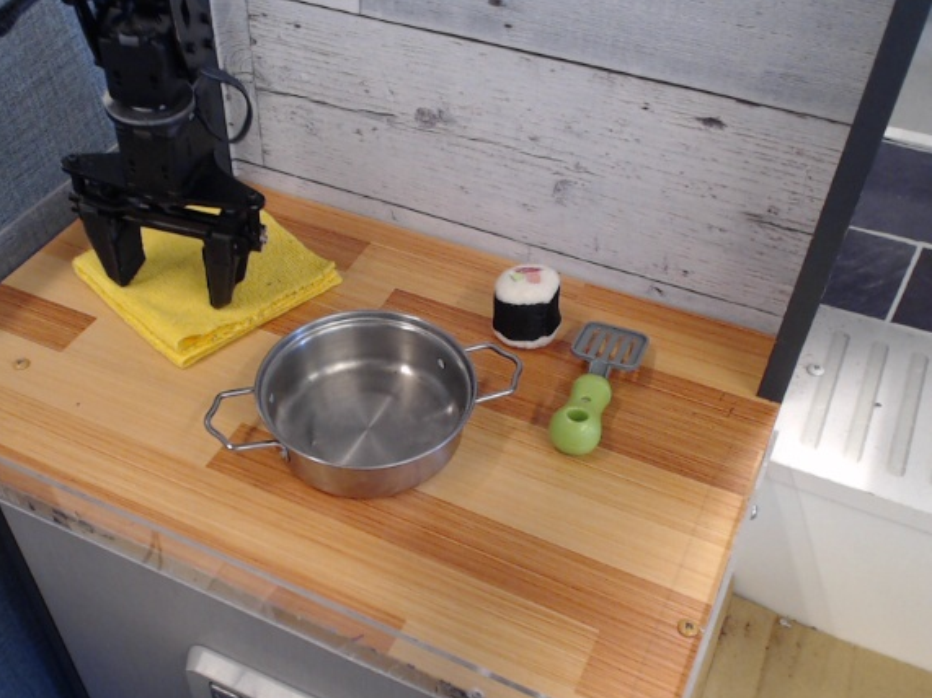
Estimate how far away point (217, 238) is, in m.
0.481
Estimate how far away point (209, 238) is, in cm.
48.2
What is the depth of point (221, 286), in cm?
50.5
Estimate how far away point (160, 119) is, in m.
0.437
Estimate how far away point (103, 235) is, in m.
0.499
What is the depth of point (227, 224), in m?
0.484
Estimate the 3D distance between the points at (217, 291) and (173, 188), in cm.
6.1
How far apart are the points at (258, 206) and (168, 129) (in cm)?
5.6
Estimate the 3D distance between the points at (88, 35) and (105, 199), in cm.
9.4
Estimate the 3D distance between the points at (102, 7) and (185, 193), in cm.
8.9
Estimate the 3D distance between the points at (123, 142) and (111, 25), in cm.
5.4
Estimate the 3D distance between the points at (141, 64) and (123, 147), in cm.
4.8
